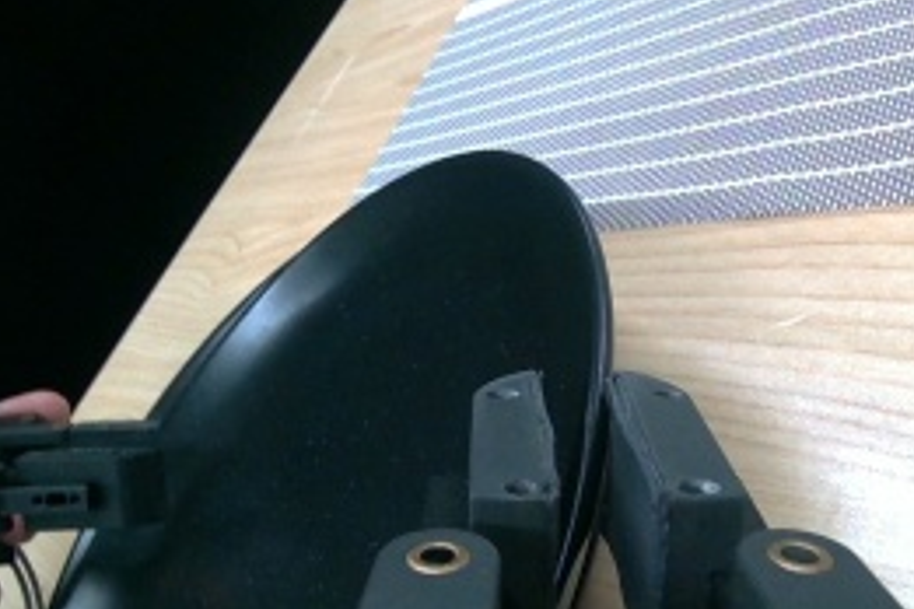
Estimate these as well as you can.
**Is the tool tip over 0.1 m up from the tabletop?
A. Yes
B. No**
B

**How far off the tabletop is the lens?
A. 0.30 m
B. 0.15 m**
B

